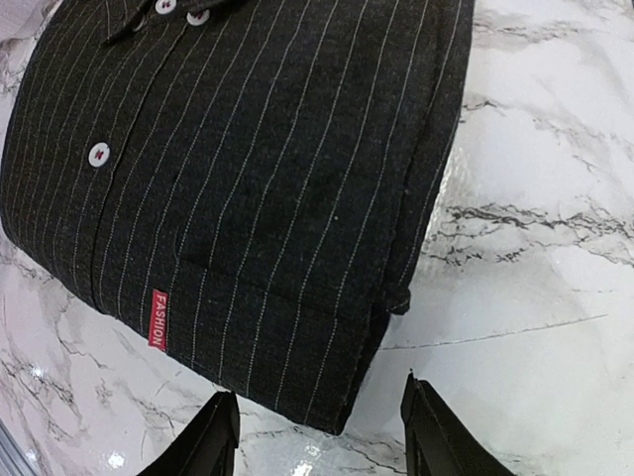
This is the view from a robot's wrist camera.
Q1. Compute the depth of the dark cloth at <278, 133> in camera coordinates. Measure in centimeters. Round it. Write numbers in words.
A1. eleven centimetres

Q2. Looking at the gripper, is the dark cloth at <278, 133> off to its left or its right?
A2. left

